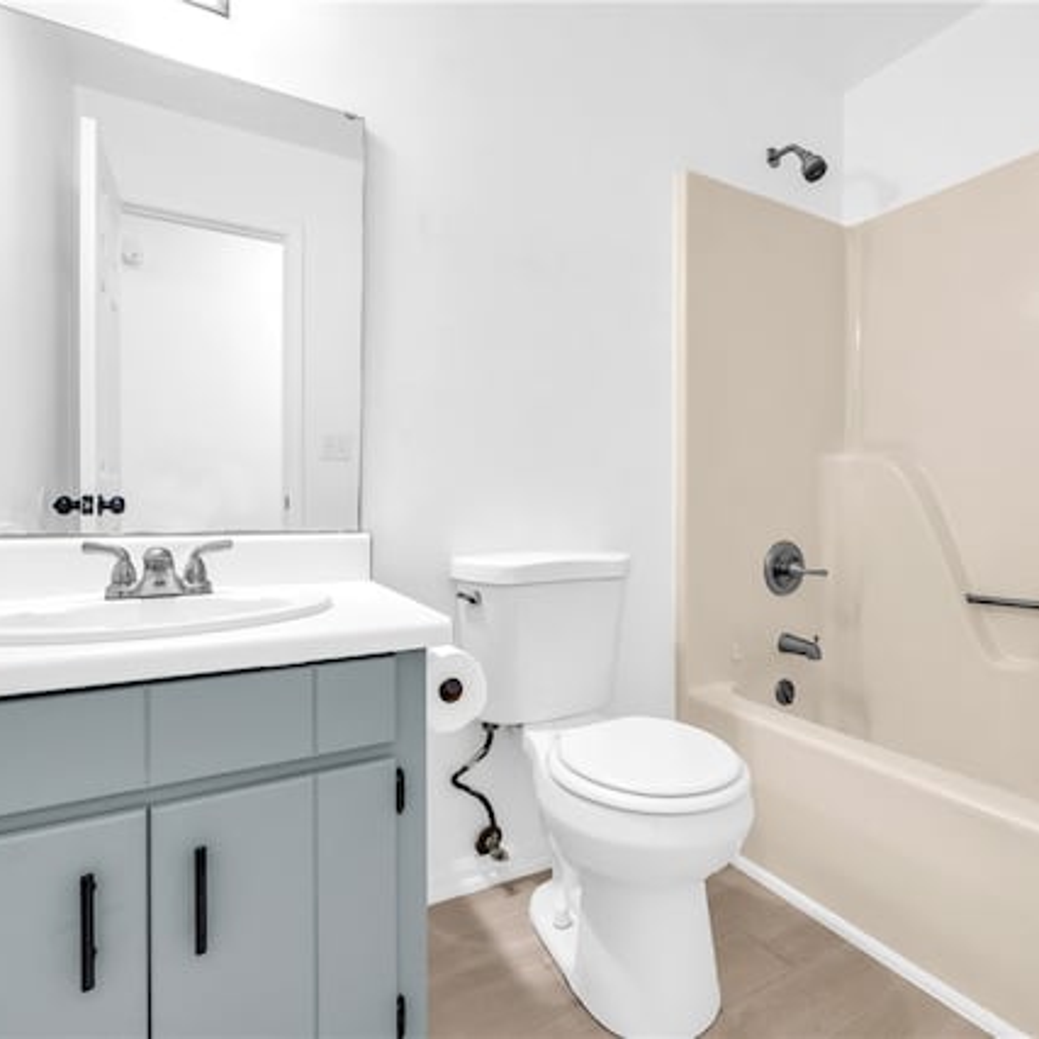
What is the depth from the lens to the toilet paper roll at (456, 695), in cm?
109.1
